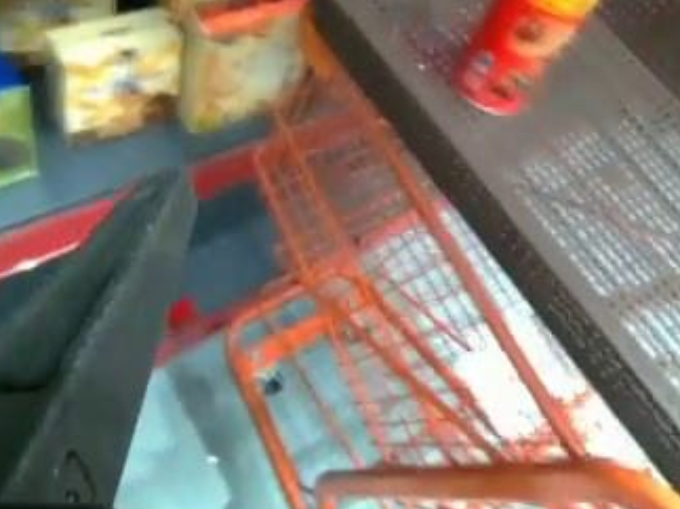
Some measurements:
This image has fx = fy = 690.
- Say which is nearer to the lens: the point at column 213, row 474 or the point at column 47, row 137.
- The point at column 47, row 137.
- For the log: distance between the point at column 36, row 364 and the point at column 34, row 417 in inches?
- ~0.4 inches.
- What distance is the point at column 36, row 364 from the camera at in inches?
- ~3.3 inches.
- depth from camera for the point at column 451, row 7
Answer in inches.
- ~22.3 inches.
